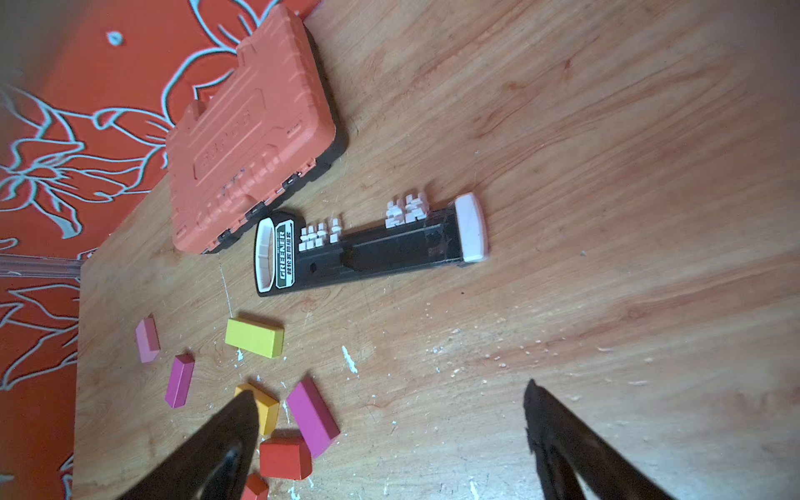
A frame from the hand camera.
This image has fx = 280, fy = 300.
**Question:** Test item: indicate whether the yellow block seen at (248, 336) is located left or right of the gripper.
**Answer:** Going by the photo, left.

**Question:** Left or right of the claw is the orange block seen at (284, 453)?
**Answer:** Should be left.

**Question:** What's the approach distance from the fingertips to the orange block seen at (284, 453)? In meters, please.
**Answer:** 0.102 m along the approach axis.

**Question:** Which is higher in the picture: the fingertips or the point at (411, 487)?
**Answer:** In the picture, the fingertips appear higher than the point at (411, 487).

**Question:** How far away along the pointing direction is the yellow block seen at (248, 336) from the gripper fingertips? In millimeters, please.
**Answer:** Around 193 mm forward.

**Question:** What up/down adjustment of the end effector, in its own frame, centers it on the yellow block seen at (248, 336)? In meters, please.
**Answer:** It's 0.156 m down in the gripper's frame.

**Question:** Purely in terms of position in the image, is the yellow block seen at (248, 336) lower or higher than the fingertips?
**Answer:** The yellow block seen at (248, 336) is higher in the image.

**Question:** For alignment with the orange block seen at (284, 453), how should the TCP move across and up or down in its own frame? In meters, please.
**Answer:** It's 0.110 m left and 0.216 m down.

